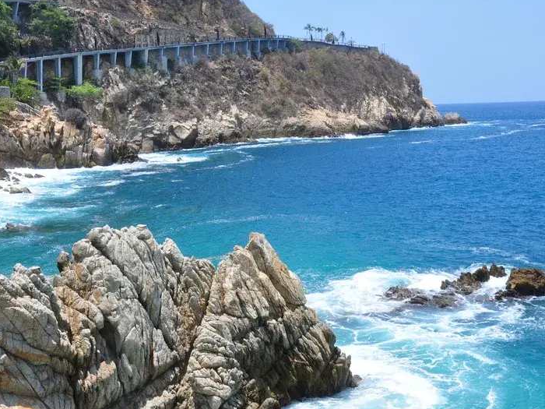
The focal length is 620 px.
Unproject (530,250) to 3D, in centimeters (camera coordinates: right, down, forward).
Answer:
(1549, 276, 3764)

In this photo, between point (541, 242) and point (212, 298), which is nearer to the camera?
point (212, 298)

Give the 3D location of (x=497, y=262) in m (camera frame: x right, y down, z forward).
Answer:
(12.63, 3.28, 35.09)

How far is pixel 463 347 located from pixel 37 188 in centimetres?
3989

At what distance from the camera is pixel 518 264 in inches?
1367

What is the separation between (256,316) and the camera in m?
18.5

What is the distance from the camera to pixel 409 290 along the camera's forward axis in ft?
99.5

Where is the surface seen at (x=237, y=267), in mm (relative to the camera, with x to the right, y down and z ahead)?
(-1082, 1959, 19109)

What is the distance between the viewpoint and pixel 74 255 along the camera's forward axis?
52.6 feet

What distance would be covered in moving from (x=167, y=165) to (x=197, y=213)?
2609 centimetres

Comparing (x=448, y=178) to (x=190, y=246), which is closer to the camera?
(x=190, y=246)

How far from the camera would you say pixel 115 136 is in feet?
258

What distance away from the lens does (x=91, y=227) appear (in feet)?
130

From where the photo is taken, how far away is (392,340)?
83.3ft

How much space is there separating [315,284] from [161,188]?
27730mm

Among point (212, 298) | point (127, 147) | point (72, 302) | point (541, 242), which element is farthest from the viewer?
point (127, 147)

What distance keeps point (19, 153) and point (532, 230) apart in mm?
44886

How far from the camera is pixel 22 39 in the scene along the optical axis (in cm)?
7580

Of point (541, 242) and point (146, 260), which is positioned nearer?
point (146, 260)

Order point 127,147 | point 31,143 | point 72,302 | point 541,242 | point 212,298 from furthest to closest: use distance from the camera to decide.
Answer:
point 127,147, point 31,143, point 541,242, point 212,298, point 72,302

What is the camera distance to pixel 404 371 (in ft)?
74.1

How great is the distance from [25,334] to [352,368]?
13083mm

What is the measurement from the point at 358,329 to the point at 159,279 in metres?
11.7
